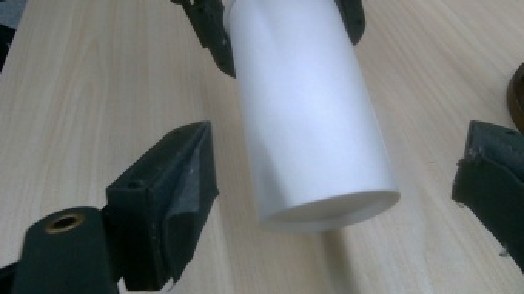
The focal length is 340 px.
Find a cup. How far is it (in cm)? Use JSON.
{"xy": [325, 187], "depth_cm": 10.0}
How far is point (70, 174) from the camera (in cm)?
20.0
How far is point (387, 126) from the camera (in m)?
0.215
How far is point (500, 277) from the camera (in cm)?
16.1
